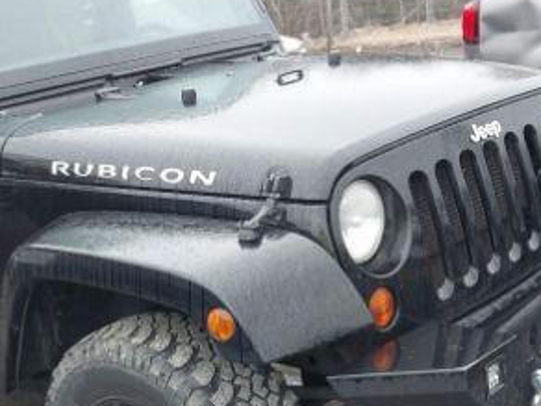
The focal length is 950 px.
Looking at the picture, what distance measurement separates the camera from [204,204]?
248 centimetres

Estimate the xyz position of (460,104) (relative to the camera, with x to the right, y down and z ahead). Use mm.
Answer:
(516, -266, 2708)

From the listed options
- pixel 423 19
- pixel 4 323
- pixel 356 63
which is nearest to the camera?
pixel 4 323

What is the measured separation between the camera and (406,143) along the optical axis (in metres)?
2.50

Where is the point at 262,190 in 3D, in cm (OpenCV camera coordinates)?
(-2, -3, 239)

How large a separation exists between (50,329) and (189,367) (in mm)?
765

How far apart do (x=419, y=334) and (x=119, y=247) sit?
31.5 inches

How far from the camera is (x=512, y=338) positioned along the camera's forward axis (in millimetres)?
2383

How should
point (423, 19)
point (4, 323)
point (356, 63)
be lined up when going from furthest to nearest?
1. point (423, 19)
2. point (356, 63)
3. point (4, 323)

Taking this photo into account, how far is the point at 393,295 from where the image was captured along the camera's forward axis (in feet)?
7.92

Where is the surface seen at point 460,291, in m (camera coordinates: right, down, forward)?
(0.50, 0.24, 2.59)

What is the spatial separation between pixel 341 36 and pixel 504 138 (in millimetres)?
12643

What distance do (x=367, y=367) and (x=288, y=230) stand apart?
15.6 inches

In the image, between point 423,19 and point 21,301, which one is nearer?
point 21,301

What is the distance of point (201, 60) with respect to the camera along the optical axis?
3.66 metres

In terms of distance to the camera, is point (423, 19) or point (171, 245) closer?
point (171, 245)

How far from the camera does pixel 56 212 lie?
2.77m

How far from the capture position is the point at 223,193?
2.45 metres

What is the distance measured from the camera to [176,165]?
255 cm

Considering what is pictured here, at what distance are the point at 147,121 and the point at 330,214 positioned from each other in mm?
770

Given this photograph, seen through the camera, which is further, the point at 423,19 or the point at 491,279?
the point at 423,19

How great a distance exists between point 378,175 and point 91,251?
76cm

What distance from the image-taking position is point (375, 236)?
243 centimetres
